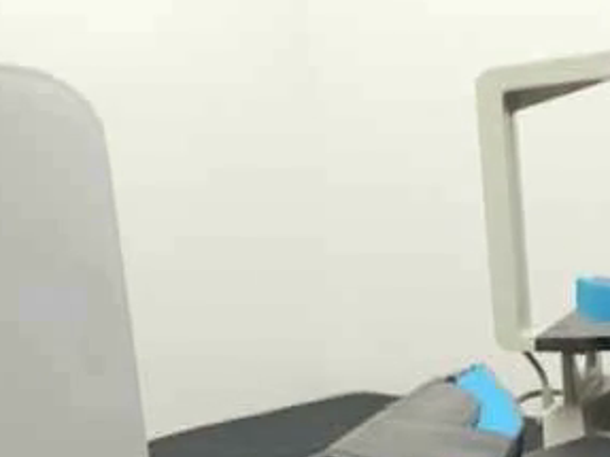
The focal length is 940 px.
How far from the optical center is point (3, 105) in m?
0.428

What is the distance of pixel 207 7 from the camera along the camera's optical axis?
129.9 cm

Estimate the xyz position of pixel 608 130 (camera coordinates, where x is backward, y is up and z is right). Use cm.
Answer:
(-105.3, 10.8, 33.8)

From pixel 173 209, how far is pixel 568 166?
0.497 m

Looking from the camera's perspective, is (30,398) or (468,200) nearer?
(30,398)

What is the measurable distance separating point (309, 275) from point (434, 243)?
21.1cm

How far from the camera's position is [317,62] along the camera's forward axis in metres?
1.393

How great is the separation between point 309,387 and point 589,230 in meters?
0.481

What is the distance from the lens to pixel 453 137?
1214 millimetres

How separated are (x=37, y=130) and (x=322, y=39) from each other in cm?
98.4

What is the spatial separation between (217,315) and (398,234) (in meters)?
0.269

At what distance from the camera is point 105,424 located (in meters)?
0.441

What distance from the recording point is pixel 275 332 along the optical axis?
1.321 meters

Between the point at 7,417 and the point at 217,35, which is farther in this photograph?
the point at 217,35

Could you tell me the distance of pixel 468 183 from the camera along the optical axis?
1202 mm

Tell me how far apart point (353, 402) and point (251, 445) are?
22.1 centimetres

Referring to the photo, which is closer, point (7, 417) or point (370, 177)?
point (7, 417)

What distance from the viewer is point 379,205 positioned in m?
1.318

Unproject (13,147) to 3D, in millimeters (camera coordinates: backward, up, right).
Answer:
(-429, 35, -127)

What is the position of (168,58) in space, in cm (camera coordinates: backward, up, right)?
(-125.4, 21.7, -17.4)

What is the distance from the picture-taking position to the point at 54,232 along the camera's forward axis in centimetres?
43.5
